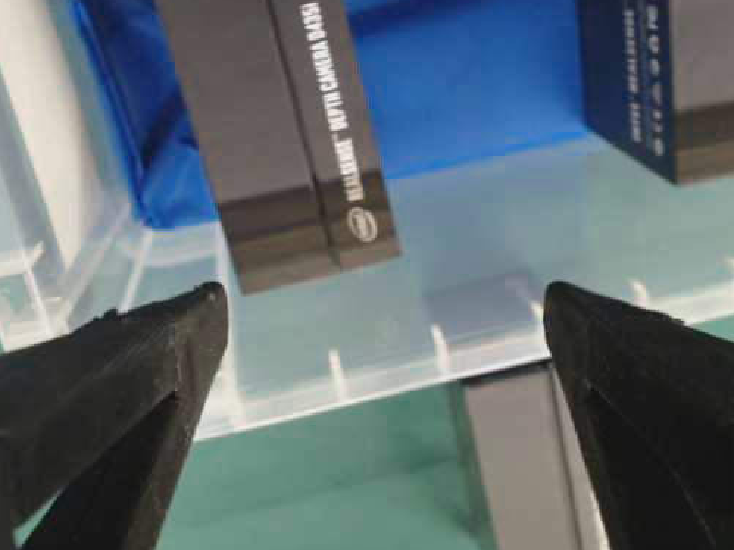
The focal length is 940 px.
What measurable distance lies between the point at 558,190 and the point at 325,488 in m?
0.198

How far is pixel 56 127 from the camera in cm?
28.4

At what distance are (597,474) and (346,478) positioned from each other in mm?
338

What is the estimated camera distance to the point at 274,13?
26.9 cm

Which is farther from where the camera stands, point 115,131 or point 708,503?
point 115,131

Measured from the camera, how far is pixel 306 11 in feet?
0.885

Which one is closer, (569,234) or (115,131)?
(569,234)

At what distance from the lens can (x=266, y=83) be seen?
0.905ft

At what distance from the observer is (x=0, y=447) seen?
0.306ft

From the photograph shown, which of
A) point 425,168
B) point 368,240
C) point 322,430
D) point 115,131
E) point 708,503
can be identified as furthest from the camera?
point 322,430

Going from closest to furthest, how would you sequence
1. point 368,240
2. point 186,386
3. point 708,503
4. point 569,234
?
point 708,503 → point 186,386 → point 368,240 → point 569,234

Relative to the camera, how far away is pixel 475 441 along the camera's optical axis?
36.1 cm

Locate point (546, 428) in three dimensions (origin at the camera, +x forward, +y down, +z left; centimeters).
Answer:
(36.3, 6.0, -6.9)

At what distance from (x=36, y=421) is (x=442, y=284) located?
0.212 metres

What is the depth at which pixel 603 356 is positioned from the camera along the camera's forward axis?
0.130 metres

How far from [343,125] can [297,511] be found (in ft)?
0.808

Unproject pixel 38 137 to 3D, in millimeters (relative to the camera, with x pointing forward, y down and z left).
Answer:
(266, -39, 93)

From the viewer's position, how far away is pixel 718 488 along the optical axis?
3.67 inches

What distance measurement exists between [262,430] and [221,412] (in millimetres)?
192

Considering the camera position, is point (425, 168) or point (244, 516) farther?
point (244, 516)

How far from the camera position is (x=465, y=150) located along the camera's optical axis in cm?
38.8

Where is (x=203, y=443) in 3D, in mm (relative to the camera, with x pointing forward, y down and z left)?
(446, 80, 78)

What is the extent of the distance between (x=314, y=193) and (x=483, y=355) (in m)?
0.073
